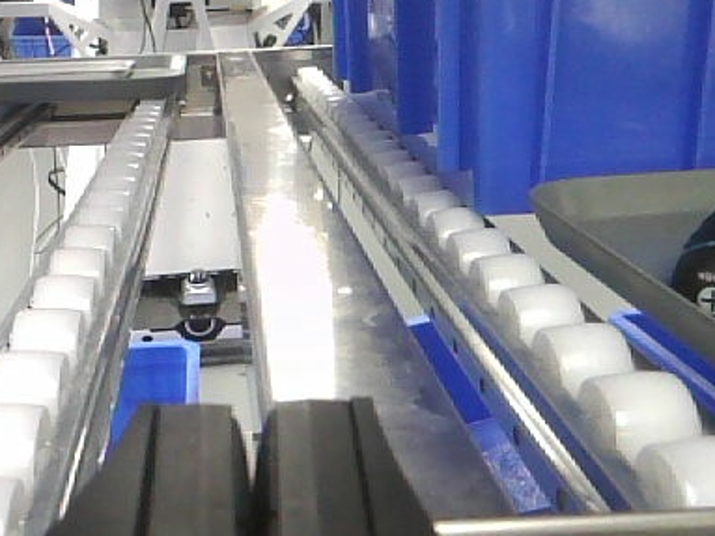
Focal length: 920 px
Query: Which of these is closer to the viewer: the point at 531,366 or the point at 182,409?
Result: The point at 182,409.
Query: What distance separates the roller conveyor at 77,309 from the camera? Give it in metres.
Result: Roughly 0.311 meters.
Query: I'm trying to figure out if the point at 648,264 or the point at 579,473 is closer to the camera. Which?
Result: The point at 579,473.
